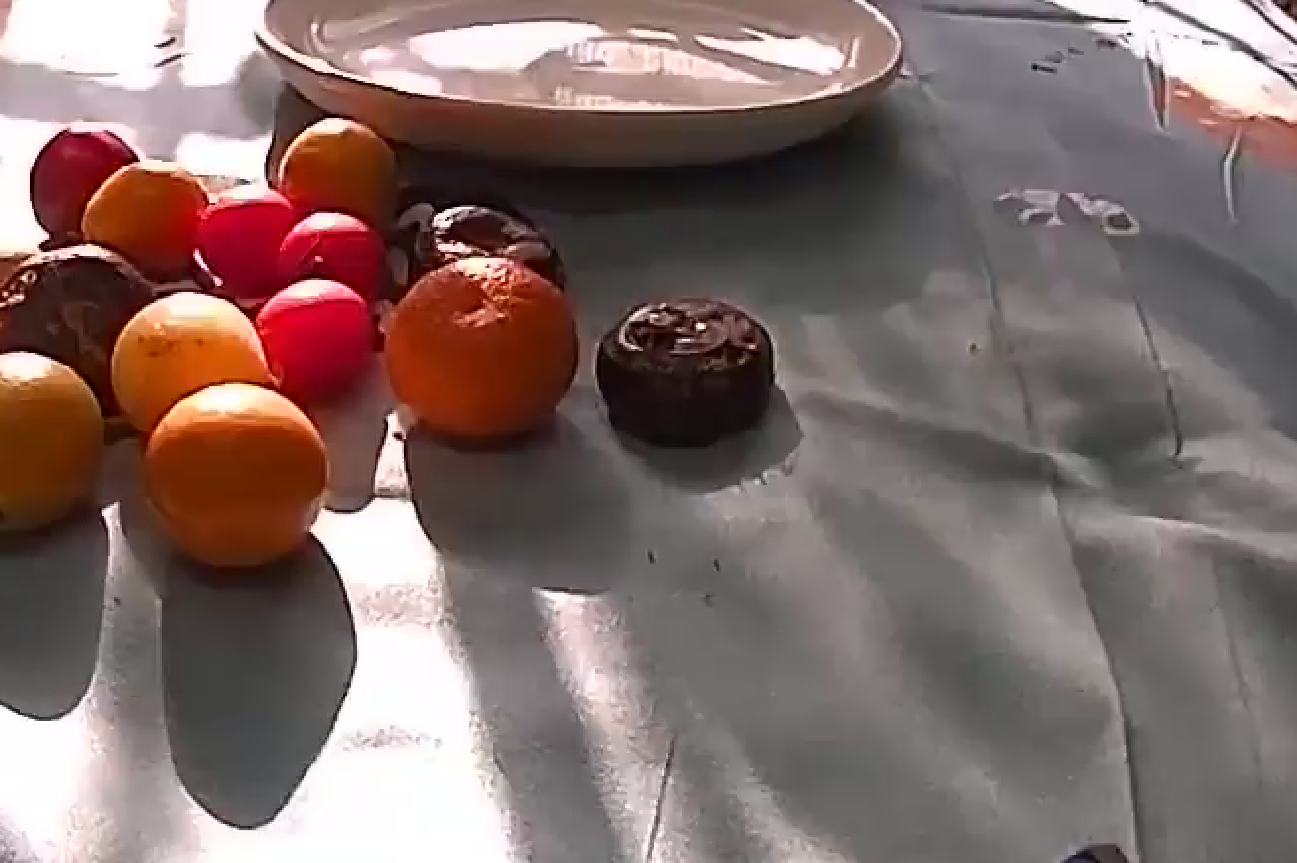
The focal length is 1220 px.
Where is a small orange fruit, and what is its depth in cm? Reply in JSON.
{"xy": [483, 337], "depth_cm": 27.1}
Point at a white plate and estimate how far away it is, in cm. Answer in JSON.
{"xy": [483, 46], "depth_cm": 49.0}
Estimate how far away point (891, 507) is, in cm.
26.3
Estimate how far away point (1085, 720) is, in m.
0.21
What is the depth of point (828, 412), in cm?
29.1
